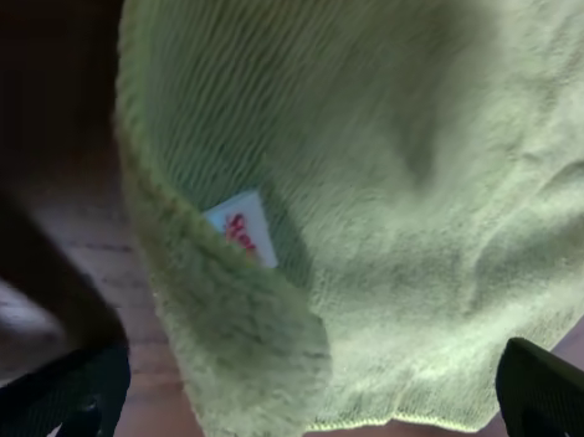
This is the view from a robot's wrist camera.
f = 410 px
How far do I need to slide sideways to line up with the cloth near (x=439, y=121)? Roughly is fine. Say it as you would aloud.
Four centimetres right
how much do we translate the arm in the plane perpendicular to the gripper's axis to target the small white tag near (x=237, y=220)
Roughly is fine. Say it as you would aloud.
Two centimetres left and three centimetres up
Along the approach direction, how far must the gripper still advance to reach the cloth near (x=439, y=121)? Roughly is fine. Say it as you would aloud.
Five centimetres
